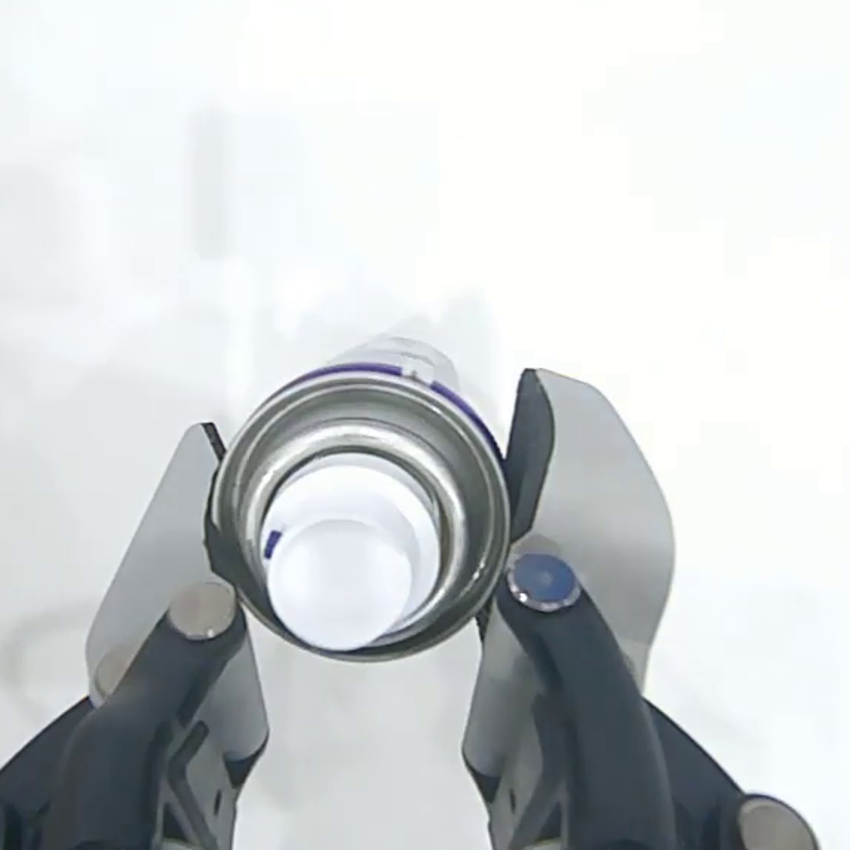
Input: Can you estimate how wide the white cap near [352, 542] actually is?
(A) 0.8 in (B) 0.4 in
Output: A
